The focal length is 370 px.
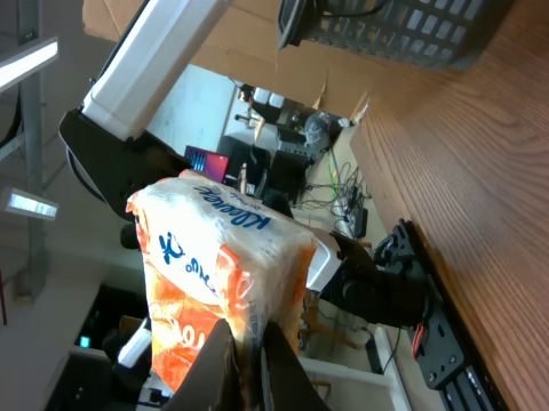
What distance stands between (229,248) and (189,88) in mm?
3723

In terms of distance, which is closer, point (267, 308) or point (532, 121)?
point (267, 308)

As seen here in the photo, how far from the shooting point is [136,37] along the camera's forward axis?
30.5 centimetres

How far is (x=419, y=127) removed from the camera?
672 millimetres

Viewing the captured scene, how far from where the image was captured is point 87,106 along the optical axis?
316mm

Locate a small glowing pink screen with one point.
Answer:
[208,166]

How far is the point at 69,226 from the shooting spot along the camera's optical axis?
4264 millimetres

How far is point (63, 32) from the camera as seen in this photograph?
322.0 cm

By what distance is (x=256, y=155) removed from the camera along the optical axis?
11.990ft

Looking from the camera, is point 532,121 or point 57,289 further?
point 57,289

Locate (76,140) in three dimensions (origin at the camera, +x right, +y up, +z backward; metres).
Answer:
(-0.176, 0.057, -0.317)

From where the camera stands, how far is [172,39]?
12.25 inches

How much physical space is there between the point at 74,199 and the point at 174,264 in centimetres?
462.2

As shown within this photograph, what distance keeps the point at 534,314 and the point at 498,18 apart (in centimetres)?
38.9

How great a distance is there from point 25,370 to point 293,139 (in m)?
3.472

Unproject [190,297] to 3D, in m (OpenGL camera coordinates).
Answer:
(-0.024, -0.026, -0.105)

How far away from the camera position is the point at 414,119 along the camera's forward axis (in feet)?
2.275

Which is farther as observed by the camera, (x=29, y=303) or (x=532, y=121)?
(x=29, y=303)
